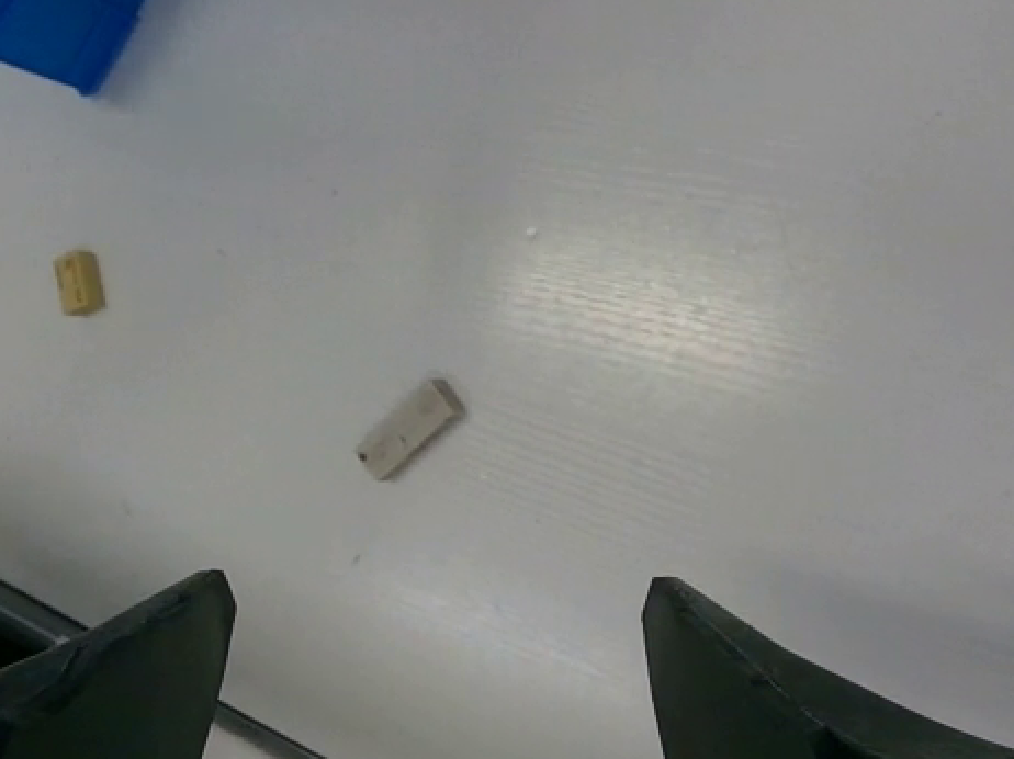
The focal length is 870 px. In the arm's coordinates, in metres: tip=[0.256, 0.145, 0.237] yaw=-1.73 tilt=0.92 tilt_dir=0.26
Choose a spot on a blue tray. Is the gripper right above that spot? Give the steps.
Blue tray: pixel (49, 18)
Spot straight below the gripper: (719, 504)
Offset right in the image ~ -0.322 m
Offset up in the image ~ 0.238 m
Image right, in the arm's axes = (cos(yaw), sin(yaw)) = (cos(-1.73), sin(-1.73)) = (-0.159, -0.987)
Image up, in the arm's axes = (-sin(yaw), cos(yaw)) = (0.987, -0.159)
Move = offset right * image right + offset up * image up = -0.322 * (-0.159, -0.987) + 0.238 * (0.987, -0.159) = (0.286, 0.280) m
New position = tip + move = (0.256, 0.145) + (0.286, 0.280) = (0.542, 0.425) m
Distance to move = sqrt(0.286**2 + 0.280**2) = 0.400 m
Lined up (within 0.02 m)? 0.400 >= 0.02, so no
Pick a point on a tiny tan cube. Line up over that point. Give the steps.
Tiny tan cube: pixel (80, 275)
Spot straight below the gripper: (719, 504)
Offset right in the image ~ -0.359 m
Offset up in the image ~ 0.120 m
Image right, in the arm's axes = (cos(yaw), sin(yaw)) = (cos(-1.73), sin(-1.73)) = (-0.159, -0.987)
Image up, in the arm's axes = (-sin(yaw), cos(yaw)) = (0.987, -0.159)
Move = offset right * image right + offset up * image up = -0.359 * (-0.159, -0.987) + 0.120 * (0.987, -0.159) = (0.176, 0.335) m
New position = tip + move = (0.256, 0.145) + (0.176, 0.335) = (0.432, 0.480) m
Distance to move = sqrt(0.176**2 + 0.335**2) = 0.378 m
Lined up already (within 0.02 m)? 0.378 >= 0.02, so no
